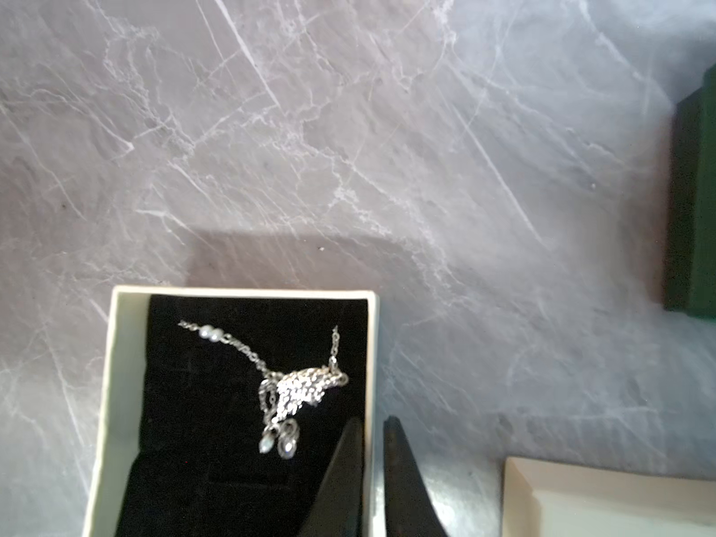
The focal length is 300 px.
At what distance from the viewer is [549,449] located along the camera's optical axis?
0.11m

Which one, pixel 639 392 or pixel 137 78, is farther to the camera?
pixel 137 78

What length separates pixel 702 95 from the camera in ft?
0.34

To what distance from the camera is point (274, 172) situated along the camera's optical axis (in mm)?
134

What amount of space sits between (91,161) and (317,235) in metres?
0.11

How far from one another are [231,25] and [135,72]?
0.163ft

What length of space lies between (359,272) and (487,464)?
0.281ft

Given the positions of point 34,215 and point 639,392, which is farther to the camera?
point 34,215

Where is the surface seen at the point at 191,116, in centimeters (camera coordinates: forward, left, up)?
(14.0, 7.6, 6.5)

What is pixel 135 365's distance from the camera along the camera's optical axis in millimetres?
112

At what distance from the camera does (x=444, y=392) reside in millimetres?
119

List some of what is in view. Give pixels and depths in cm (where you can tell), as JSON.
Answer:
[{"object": "jewelry box", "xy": [121, 372], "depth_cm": 10.8}, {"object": "necklace", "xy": [300, 388]}]

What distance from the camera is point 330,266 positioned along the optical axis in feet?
0.42

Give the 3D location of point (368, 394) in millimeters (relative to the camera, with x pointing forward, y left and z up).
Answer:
(105, -4, -41)

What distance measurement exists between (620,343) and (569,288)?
0.088 feet

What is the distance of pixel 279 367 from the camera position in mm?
110

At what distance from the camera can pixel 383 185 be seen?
12.8 cm

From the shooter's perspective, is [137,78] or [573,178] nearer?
[573,178]
